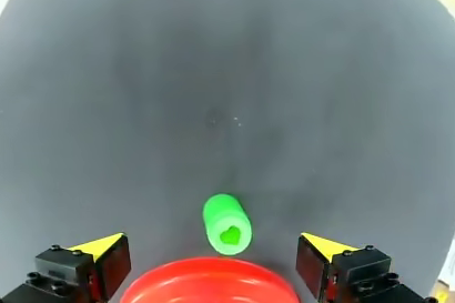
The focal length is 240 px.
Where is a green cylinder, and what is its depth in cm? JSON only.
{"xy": [226, 223], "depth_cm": 11.6}
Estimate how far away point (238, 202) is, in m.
0.159
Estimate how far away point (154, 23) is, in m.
0.165
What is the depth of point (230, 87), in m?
0.169
